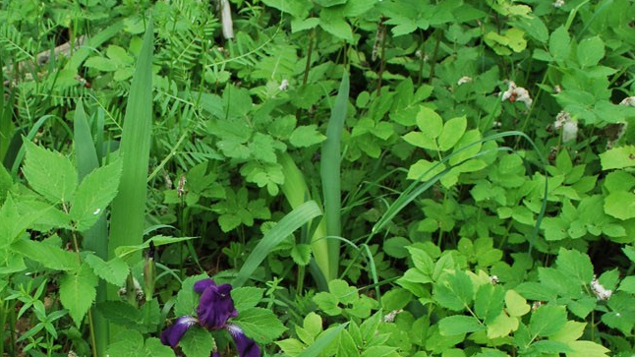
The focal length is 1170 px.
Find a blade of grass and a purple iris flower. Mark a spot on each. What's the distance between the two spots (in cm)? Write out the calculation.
Blade of grass: pixel (134, 178), depth ≈ 120.8 cm
Purple iris flower: pixel (214, 321), depth ≈ 111.5 cm
Difference in the image plane ≈ 16.8 cm
Depth difference = 120.8 − 111.5 = 9.3 cm
Total distance = √(difference in the image plane² + depth difference²) = √(16.8² + 9.3²) = 19.2 cm
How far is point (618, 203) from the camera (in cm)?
141.3
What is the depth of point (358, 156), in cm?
163.0
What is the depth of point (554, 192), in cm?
148.4
